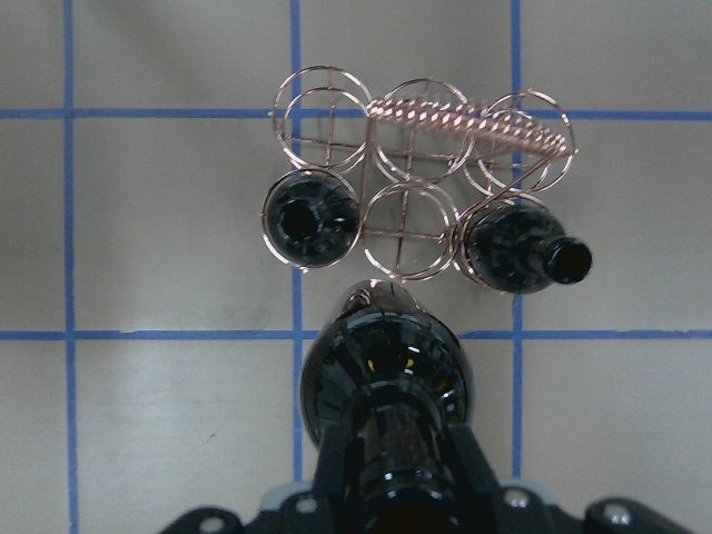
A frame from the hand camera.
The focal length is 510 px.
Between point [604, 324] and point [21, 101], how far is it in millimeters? 667 millimetres
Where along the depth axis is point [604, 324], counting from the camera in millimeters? 555 millimetres
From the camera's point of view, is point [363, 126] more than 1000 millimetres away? No
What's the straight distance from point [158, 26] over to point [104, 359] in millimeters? 360 millimetres
